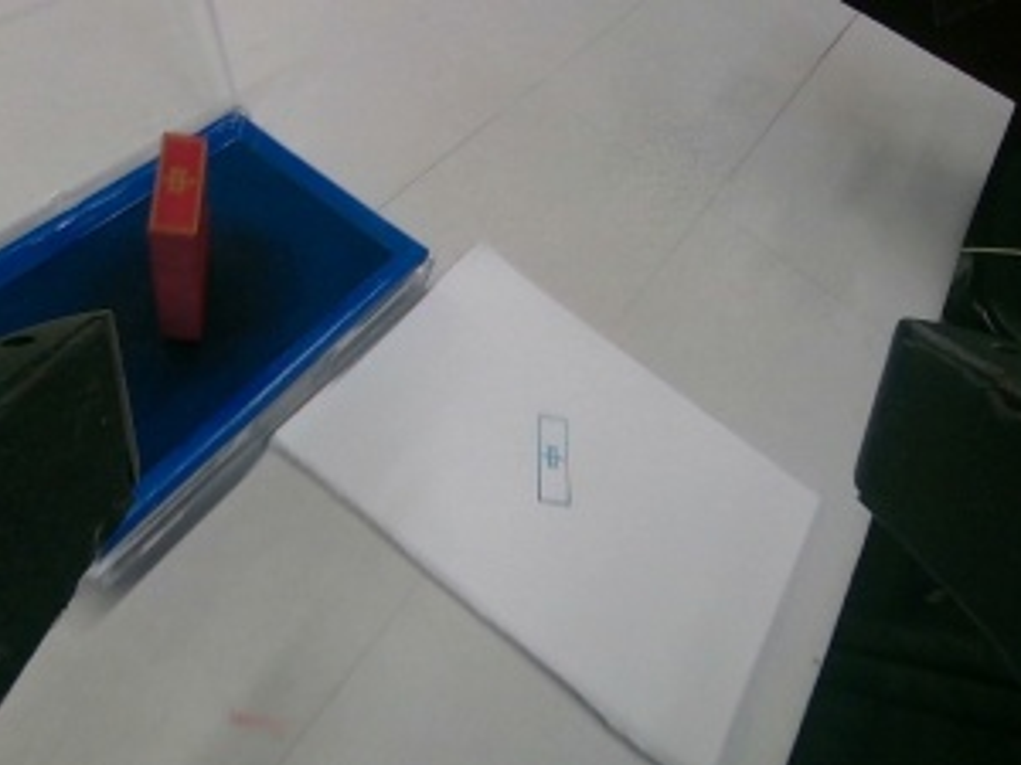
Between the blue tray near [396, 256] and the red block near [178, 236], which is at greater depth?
blue tray
